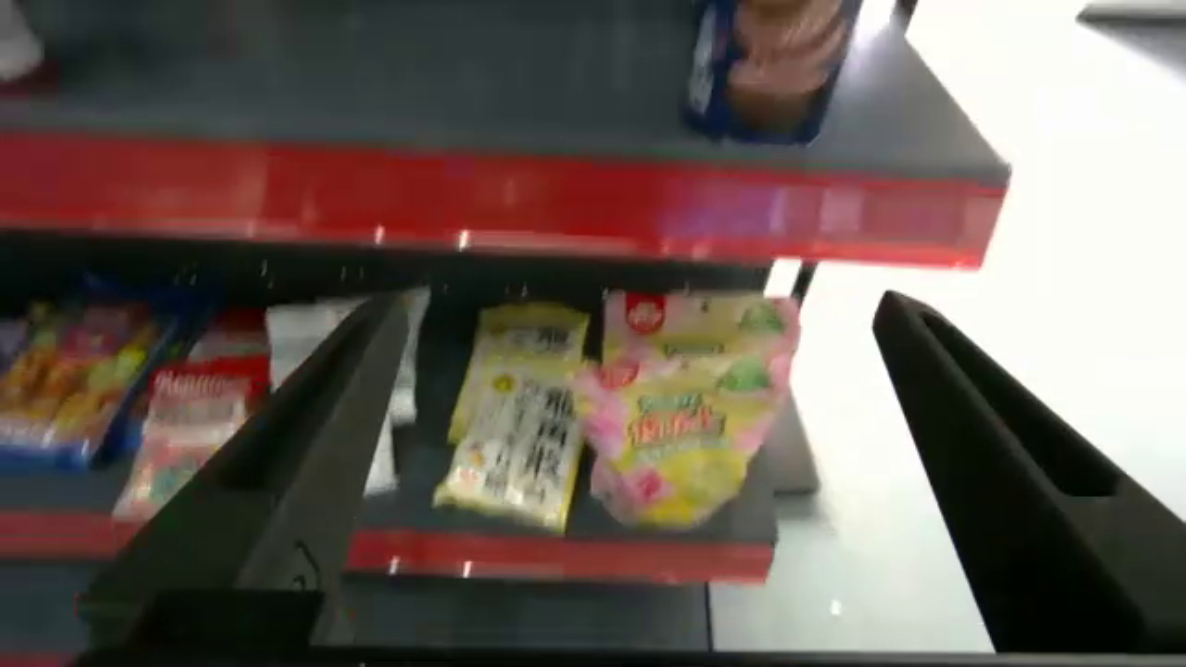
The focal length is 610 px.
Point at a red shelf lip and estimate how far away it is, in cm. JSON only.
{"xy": [182, 188], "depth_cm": 27.2}
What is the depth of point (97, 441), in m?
0.608
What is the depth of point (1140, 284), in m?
1.658
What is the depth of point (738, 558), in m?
0.610
